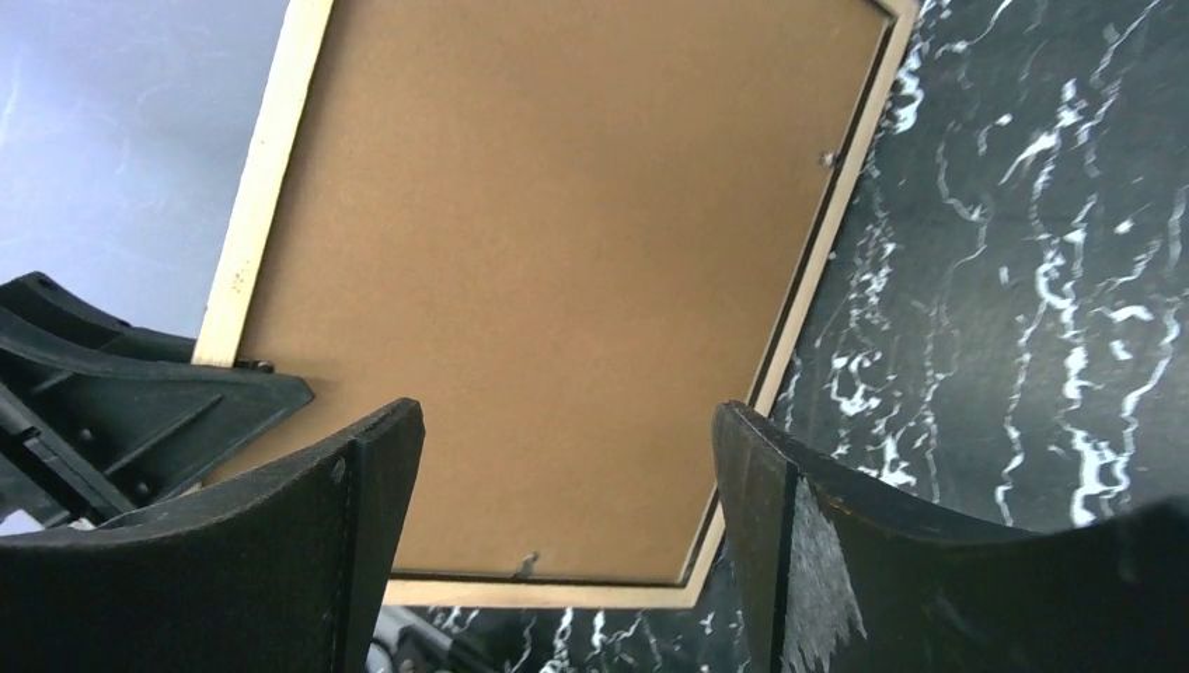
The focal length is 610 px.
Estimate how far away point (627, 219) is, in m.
0.337
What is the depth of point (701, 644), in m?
0.455
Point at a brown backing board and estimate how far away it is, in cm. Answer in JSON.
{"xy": [561, 253], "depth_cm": 32.4}
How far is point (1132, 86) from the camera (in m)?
0.333
